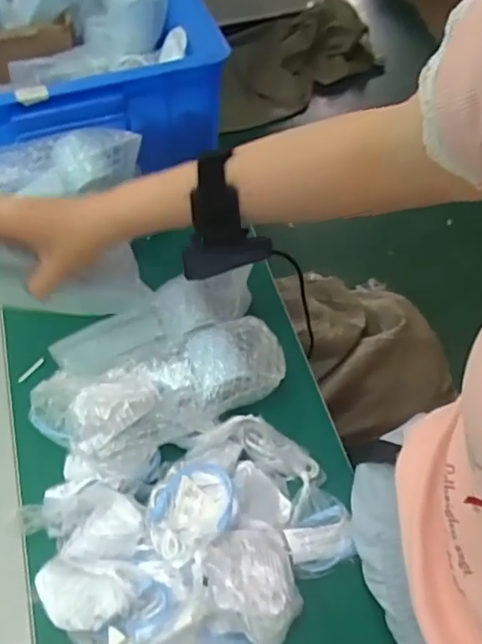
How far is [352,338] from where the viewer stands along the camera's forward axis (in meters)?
1.32

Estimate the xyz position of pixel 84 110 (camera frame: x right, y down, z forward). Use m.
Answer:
(-0.157, -0.208, 0.573)

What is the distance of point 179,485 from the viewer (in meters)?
0.46

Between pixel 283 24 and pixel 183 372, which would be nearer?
pixel 183 372

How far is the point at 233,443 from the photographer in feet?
1.69

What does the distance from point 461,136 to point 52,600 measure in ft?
1.38

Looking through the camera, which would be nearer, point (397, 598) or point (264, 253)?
point (397, 598)

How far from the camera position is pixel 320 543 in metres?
0.47

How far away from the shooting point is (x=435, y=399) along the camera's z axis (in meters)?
1.42

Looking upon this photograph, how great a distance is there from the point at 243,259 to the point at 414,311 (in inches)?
42.81

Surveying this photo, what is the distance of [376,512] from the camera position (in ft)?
1.48

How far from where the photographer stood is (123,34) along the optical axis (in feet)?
2.39

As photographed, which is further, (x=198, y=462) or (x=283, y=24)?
(x=283, y=24)

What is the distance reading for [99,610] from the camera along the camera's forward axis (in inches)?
15.87

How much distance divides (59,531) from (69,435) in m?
0.08

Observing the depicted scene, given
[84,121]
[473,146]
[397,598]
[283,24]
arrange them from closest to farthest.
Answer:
1. [473,146]
2. [397,598]
3. [84,121]
4. [283,24]

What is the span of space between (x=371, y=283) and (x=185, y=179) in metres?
1.17

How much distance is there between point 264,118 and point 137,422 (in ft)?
5.37

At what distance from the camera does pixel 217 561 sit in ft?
1.36

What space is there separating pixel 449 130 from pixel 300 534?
13.19 inches

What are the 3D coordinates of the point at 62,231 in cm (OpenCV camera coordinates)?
(-13.4, -6.7, 42.3)

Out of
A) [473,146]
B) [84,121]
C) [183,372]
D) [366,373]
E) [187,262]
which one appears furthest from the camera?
[366,373]

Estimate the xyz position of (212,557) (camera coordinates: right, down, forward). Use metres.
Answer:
(-0.021, 0.174, 0.415)
